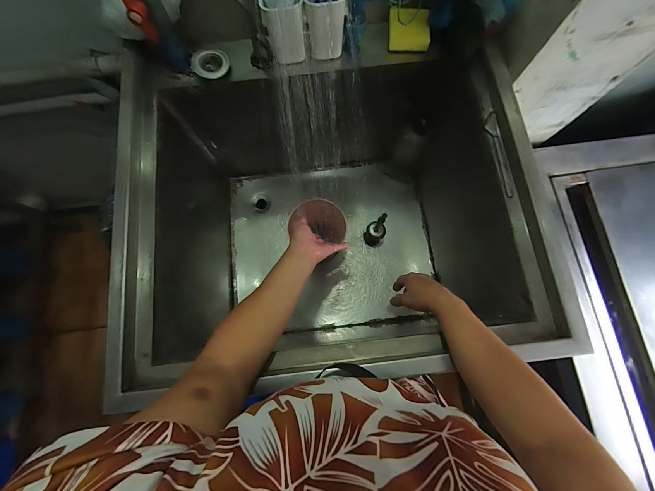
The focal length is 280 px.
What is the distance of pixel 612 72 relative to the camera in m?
0.55

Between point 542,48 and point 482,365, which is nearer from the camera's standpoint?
point 482,365

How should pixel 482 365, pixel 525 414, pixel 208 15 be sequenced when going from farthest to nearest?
pixel 208 15, pixel 482 365, pixel 525 414

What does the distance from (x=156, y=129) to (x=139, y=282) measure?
0.29 m

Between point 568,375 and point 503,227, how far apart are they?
0.45 meters

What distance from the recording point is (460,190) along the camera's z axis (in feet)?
2.14

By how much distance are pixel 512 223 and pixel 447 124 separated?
273 millimetres

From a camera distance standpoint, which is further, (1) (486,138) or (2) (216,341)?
(1) (486,138)

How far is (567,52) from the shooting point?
481mm

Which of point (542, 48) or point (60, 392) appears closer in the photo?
point (542, 48)

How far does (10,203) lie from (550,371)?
6.539 feet

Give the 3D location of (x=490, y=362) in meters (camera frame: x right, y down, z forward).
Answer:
(0.201, 0.145, 0.344)

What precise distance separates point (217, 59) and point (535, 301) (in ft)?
2.39

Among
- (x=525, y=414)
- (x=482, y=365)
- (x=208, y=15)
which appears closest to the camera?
(x=525, y=414)

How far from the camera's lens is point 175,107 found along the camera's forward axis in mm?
609

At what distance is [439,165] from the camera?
71.8 cm

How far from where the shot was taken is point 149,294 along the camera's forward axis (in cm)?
46.3

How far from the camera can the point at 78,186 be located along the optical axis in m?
1.44

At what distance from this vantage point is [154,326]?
1.490 ft

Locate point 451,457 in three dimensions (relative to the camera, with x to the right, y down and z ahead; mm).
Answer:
(91, 156, 204)

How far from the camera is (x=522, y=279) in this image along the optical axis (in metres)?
0.47

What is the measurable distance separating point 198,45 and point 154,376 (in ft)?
2.15

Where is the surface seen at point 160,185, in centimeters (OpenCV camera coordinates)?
(-30.8, -11.0, 51.1)
